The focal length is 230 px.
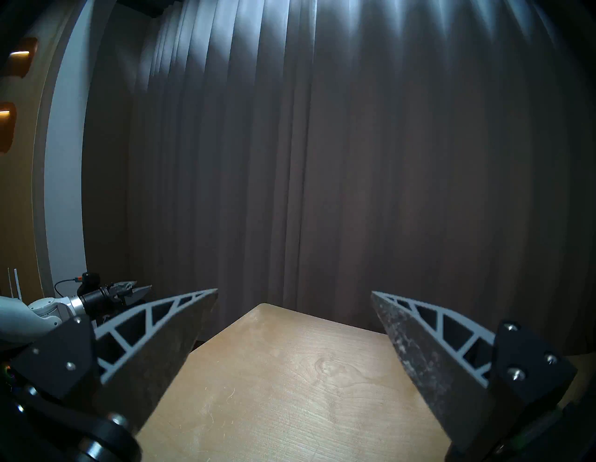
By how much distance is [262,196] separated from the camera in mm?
1305

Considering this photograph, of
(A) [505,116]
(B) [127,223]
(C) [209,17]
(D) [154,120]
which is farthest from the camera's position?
(B) [127,223]

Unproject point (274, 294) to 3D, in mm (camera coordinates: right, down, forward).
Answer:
(-119, 381, 1317)

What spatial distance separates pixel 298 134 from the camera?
114.9cm

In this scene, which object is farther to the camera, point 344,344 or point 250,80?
point 250,80

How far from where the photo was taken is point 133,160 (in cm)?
188.8

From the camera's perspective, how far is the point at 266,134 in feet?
4.109

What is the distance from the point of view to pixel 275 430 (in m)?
0.301

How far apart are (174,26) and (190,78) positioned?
0.701m

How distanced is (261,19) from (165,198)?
1.423 metres

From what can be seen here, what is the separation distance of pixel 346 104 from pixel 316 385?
1.147 meters

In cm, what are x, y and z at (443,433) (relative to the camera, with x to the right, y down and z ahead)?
(23.5, 32.2, 27.4)

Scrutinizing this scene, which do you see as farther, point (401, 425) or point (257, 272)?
point (257, 272)

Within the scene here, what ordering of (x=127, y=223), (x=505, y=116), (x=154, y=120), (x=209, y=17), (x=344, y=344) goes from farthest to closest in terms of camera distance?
(x=127, y=223) > (x=154, y=120) > (x=209, y=17) > (x=505, y=116) > (x=344, y=344)

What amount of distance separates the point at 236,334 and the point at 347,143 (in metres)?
0.959

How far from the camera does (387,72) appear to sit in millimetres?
966

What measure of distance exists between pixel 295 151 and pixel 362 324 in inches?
37.62

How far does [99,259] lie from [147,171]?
2.988 feet

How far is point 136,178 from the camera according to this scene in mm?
1880

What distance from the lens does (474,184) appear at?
2.822 ft

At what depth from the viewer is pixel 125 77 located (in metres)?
1.740

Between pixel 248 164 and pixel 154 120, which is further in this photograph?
pixel 154 120

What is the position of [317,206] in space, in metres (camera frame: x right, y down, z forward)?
(0.117, -0.119, 1.162)
